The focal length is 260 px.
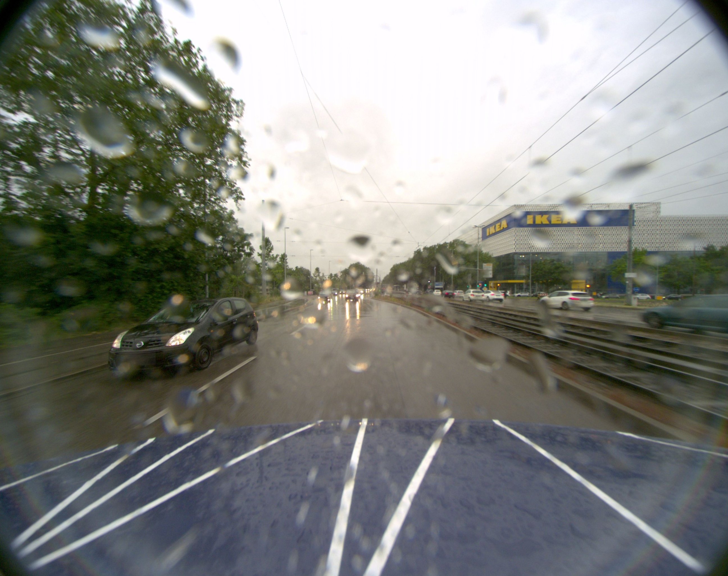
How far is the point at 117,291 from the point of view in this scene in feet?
34.4

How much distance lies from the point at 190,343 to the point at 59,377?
3015 millimetres

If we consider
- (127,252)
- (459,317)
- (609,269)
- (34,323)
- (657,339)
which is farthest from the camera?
(609,269)

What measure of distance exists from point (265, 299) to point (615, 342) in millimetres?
27689

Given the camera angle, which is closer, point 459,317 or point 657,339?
point 657,339

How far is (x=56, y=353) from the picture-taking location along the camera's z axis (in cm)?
731

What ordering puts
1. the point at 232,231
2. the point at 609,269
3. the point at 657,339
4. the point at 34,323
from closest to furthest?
the point at 34,323 < the point at 657,339 < the point at 232,231 < the point at 609,269

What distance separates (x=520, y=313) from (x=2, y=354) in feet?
76.9

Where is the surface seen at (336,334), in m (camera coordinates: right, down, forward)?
(-1.03, 1.57, 9.28)

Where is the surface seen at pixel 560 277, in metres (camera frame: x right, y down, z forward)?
(54.80, -3.80, 71.69)

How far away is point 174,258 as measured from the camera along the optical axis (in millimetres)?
13135

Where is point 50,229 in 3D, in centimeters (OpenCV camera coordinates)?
(-1304, -251, 1058)

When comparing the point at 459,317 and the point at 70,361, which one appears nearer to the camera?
the point at 70,361

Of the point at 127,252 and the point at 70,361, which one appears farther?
the point at 127,252

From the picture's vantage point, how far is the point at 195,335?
5.18 metres

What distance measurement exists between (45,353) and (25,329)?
6.02ft

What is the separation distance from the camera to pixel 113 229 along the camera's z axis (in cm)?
1074

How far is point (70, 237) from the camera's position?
33.0ft

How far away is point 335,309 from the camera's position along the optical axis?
1981 centimetres

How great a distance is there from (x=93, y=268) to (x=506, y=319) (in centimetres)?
2065

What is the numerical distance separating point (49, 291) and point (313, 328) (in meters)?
11.3

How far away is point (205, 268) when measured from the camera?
16.4 metres

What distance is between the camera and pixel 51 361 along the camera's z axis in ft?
21.4
